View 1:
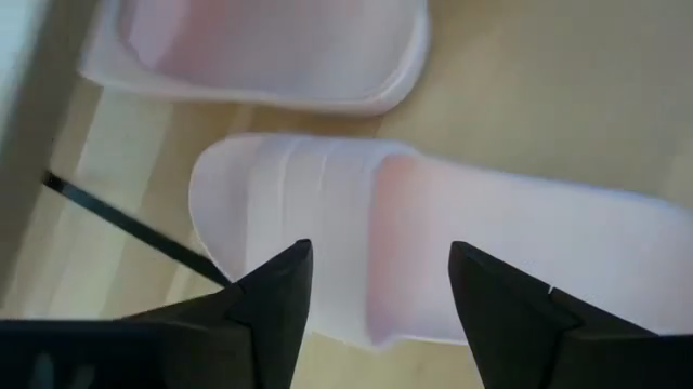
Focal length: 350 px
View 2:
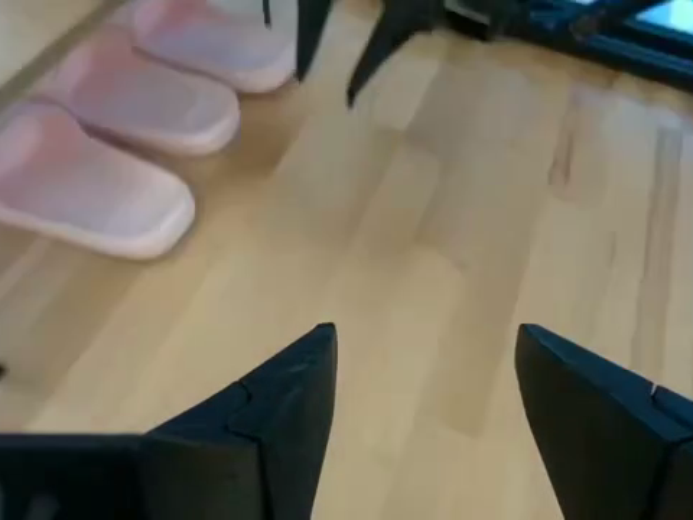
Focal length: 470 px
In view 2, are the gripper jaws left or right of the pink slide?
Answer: right
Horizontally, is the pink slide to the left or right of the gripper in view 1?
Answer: right
